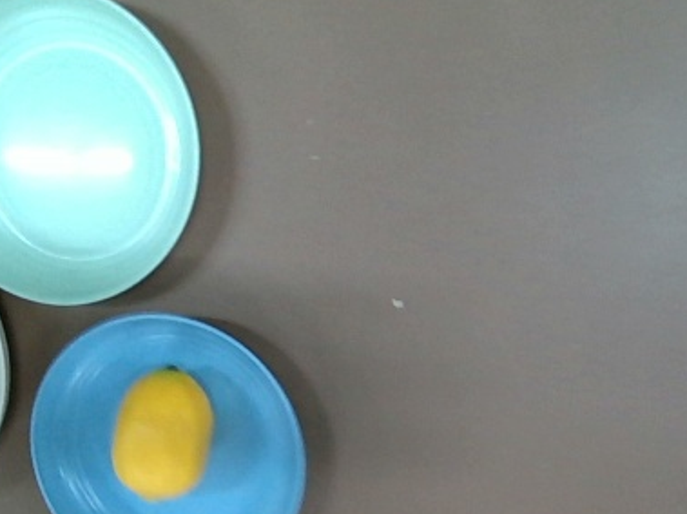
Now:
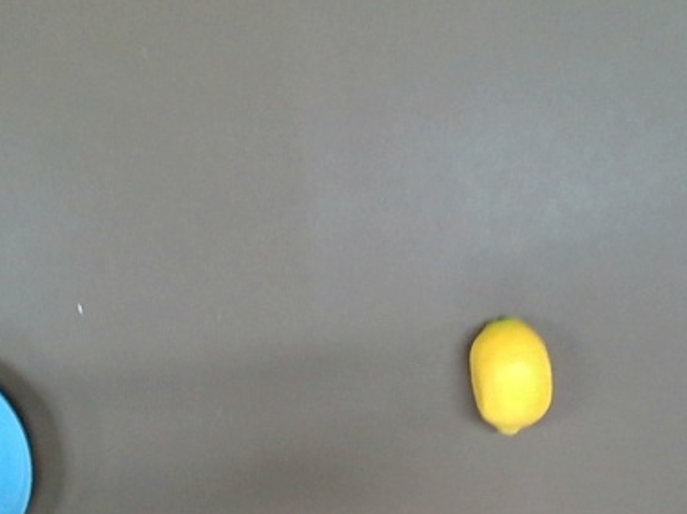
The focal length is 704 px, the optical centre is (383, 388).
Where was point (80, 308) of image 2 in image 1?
[393, 304]
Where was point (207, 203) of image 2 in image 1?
[603, 198]
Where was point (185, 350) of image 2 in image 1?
[523, 379]
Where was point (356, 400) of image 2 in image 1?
out of view
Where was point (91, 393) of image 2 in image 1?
[386, 409]
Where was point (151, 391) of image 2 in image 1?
[464, 422]
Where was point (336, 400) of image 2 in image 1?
out of view
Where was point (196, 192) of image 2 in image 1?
[592, 181]
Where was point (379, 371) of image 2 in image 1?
out of view
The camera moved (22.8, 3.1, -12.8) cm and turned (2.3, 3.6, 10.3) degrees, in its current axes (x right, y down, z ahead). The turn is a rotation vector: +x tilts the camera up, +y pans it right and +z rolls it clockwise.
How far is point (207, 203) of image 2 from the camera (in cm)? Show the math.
Match in image 1: (603, 198)
Lens distortion: small
Corrected for the turn = (603, 198) rotated by (-2.3, -3.6, -10.3) degrees = (520, 199)
Parallax in x = 520 − 207 = 313 px
Pixels from centre = 520 − 383 = 137 px
Depth = (focal length × move right − pixels from centre × move ahead) / parallax = (704 × 22.8 − 137 × (-12.8)) / 313 = (16051.2 − (-1753.6)) / 313 = 17804.8 / 313 = 56.9 cm
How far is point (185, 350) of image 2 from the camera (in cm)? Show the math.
Match in image 1: (523, 379)
Lens distortion: small
Corrected for the turn = (523, 379) rotated by (-2.3, -3.6, -10.3) degrees = (476, 386)
Parallax in x = 476 − 185 = 291 px
Pixels from centre = 476 − 383 = 93 px
Depth = (focal length × move right − pixels from centre × move ahead) / parallax = (704 × 22.8 − 93 × (-12.8)) / 291 = (16051.2 − (-1190.4)) / 291 = 17241.6 / 291 = 59.2 cm
